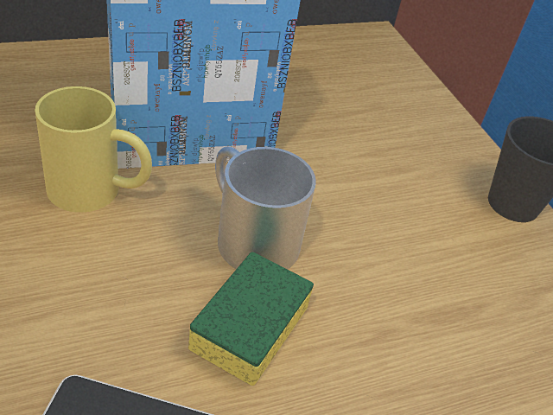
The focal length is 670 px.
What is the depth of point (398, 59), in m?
0.911
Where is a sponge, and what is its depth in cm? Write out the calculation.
Location: (250, 317)
Opposite edges: (215, 364), (282, 266)
Size in pixels = sqrt((282 - 215)^2 + (364 - 266)^2) = 119 px
True size: about 10.0 cm
Depth = focal length * true size / size in pixels = 670 * 10.0 / 119 = 56.3 cm
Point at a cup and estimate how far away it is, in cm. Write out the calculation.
Location: (524, 172)
Opposite edges: (513, 221), (542, 117)
Size in pixels = sqrt((542 - 513)^2 + (221 - 117)^2) = 108 px
True size: about 11.0 cm
Depth = focal length * true size / size in pixels = 670 * 11.0 / 108 = 68.2 cm
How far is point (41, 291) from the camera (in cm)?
55.7
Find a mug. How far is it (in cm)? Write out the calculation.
Location: (84, 152)
Opposite edges: (86, 87), (103, 206)
Size in pixels = sqrt((103 - 86)^2 + (206 - 87)^2) = 120 px
True size: about 11.1 cm
Depth = focal length * true size / size in pixels = 670 * 11.1 / 120 = 62.0 cm
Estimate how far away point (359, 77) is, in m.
0.864
